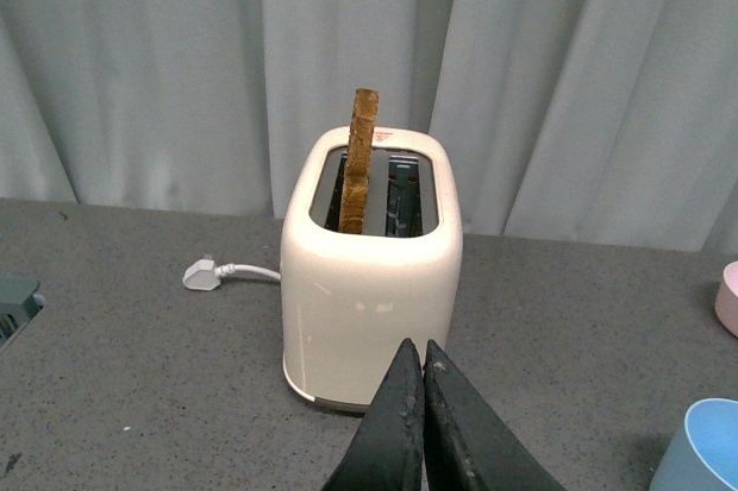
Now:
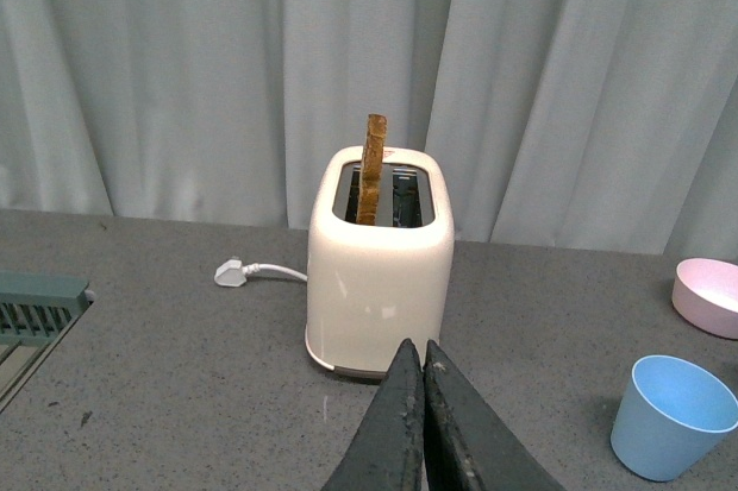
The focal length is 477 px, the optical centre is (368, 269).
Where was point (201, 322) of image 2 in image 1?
[165, 335]
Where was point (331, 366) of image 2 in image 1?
[311, 397]
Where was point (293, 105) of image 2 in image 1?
[275, 76]
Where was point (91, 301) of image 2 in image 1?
[40, 306]
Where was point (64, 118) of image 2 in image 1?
[11, 90]
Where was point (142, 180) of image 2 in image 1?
[107, 162]
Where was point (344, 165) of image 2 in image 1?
[329, 152]
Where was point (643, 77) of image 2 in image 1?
[695, 43]
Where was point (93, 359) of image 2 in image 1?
[32, 382]
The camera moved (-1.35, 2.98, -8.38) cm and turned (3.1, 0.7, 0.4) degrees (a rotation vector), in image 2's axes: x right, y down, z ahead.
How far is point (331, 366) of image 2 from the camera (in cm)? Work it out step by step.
In image 1: (311, 397)
Lens distortion: small
Corrected for the turn = (311, 397) rotated by (-3.1, -0.7, -0.4) degrees = (305, 426)
Parallax in y = 426 - 366 = 60 px
Pixels from centre = 426 - 269 = 157 px
Depth = (focal length * move down - pixels from centre * move ahead) / parallax = (477 * 2.98 - 157 * (-8.38)) / 60 = (1421.46 - (-1315.66)) / 60 = 2737.12 / 60 = 45.6 cm
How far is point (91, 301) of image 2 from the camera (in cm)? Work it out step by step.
In image 1: (40, 306)
Lens distortion: small
Corrected for the turn = (40, 306) rotated by (-3.1, -0.7, -0.4) degrees = (30, 335)
Parallax in x = 30 - 91 = -61 px
Pixels from centre = 30 - 368 = -338 px
Depth = (focal length * move right - pixels from centre * move ahead) / parallax = (477 * (-1.35) - (-338) * (-8.38)) / (-61) = (-643.95 - 2832.44) / (-61) = -3476.39 / (-61) = 57.0 cm
